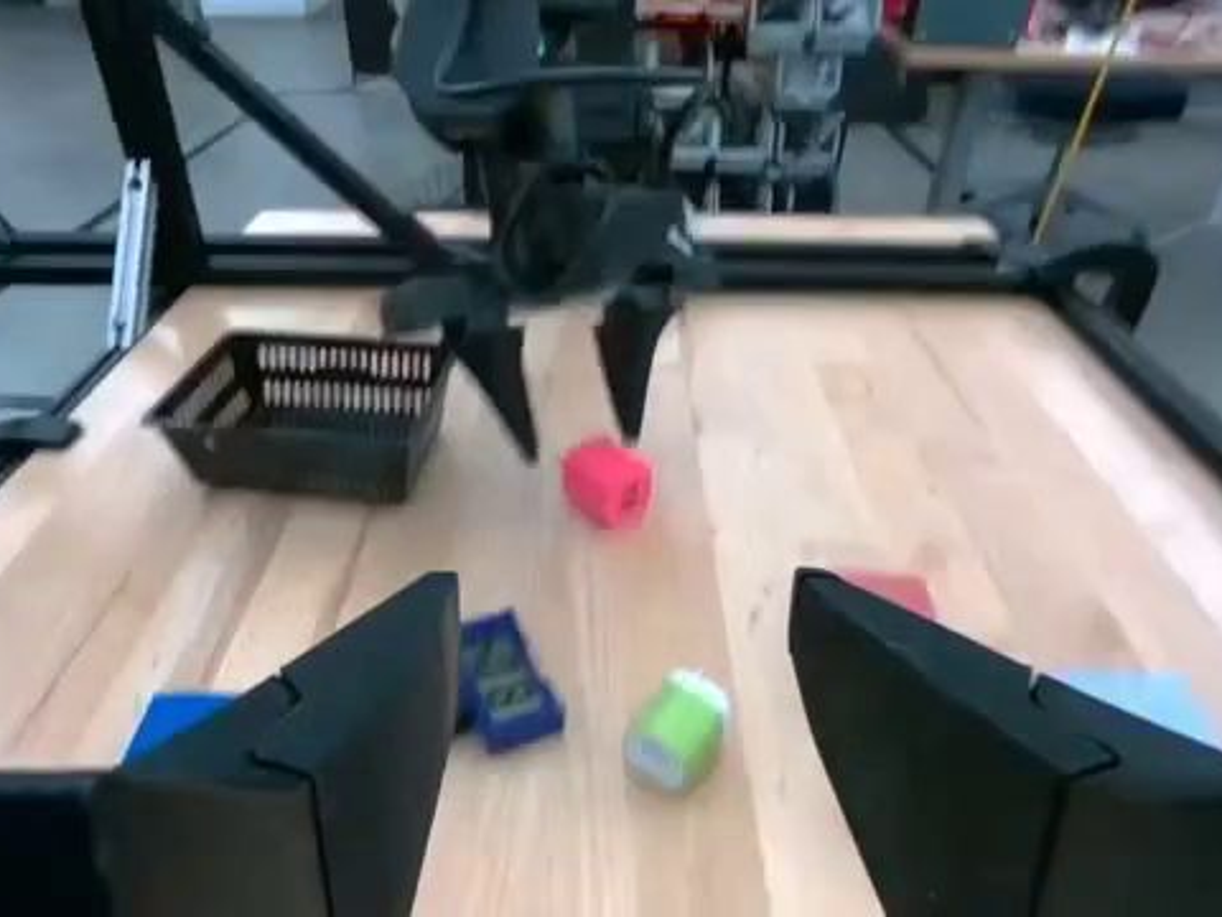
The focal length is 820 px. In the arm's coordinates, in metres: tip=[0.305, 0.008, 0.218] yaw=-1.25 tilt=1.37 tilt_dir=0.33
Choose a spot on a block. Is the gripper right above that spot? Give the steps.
Block: pixel (607, 480)
Going straight down, the gripper lands: below the image
Offset right in the image ≈ 0.018 m
Offset up in the image ≈ 0.284 m
Image right, in the arm's axes = (cos(yaw), sin(yaw)) = (cos(-1.25), sin(-1.25)) = (0.315, -0.949)
Image up, in the arm's axes = (-sin(yaw), cos(yaw)) = (0.949, 0.315)
Move = offset right × image right + offset up × image up = 0.018 × (0.315, -0.949) + 0.284 × (0.949, 0.315) = (0.275, 0.072) m
New position = tip + move = (0.305, 0.008) + (0.275, 0.072) = (0.580, 0.080) m
Length of the move = √(0.275² + 0.072²) = 0.284 m
Lined up (within 0.02 m)? 0.284 ≥ 0.02, so no
